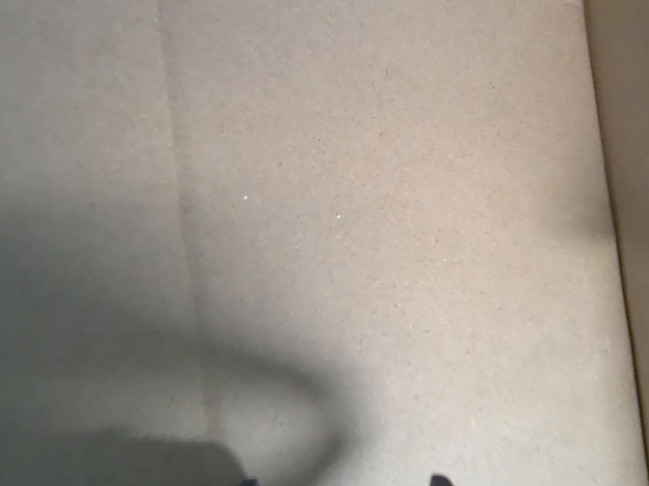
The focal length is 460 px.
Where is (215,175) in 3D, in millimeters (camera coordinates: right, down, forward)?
(-23, -14, 101)

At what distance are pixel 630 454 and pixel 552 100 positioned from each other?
12.1 centimetres

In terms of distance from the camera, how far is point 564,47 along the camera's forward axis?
0.167 m

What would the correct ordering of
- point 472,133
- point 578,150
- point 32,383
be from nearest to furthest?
point 32,383, point 472,133, point 578,150

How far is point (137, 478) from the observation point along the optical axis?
8.6cm

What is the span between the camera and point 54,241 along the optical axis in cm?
8.6

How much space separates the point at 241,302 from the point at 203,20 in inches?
2.31

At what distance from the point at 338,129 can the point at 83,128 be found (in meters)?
0.057

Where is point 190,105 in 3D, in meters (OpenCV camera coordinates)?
(-0.029, -0.028, 0.100)

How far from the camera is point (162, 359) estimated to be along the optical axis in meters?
0.091

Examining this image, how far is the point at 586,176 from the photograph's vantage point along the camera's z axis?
0.555 ft

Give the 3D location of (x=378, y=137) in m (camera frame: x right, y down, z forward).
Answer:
(0.015, -0.026, 0.122)

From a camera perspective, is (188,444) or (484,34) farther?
(484,34)

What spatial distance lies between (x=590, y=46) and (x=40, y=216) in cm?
19.3

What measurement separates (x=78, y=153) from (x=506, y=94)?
0.409 ft

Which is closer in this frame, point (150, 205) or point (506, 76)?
point (150, 205)

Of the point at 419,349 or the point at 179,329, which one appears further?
the point at 419,349

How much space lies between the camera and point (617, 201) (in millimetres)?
174

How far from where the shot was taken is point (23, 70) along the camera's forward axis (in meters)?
0.087

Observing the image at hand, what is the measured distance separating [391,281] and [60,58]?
0.085 m

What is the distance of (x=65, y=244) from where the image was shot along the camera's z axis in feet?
0.285

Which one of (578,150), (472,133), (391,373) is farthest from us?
(578,150)

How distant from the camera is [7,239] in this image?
8.4cm
